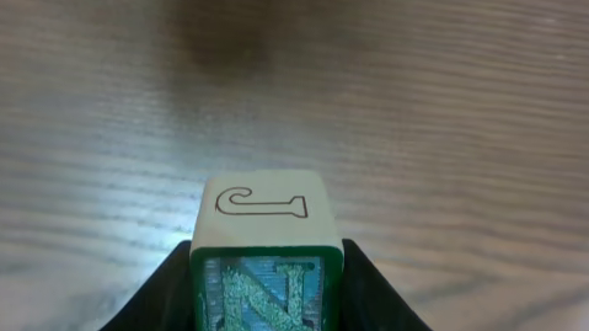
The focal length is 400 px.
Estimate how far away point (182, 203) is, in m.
0.176
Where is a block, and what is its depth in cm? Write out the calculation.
Pixel: (268, 245)
Endpoints: (191, 257), (342, 257)
Apparent span = 342 - 191 = 151 px
Real span ≈ 2.9 cm
Depth = focal length · real span / apparent span = 400 · 2.9 / 151 = 7.7 cm
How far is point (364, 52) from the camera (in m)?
0.176
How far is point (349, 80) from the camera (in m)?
0.177
